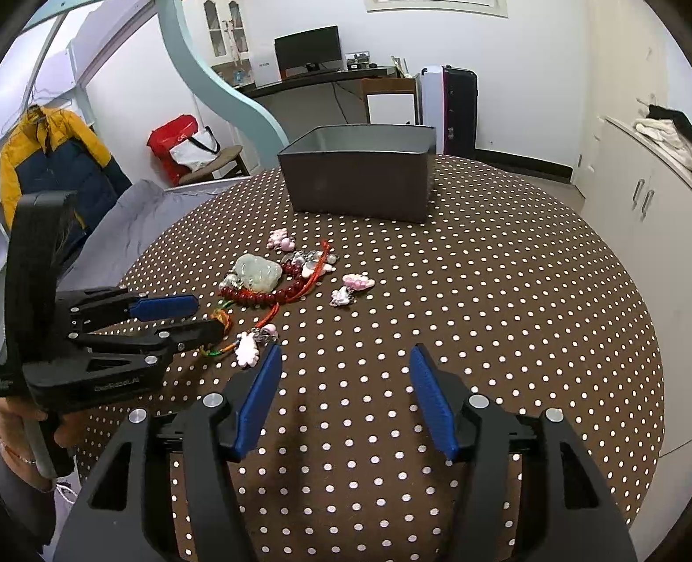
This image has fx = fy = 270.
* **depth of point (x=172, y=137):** 1267 millimetres.
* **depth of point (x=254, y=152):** 1975 millimetres.
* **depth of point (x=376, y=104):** 1280 millimetres.
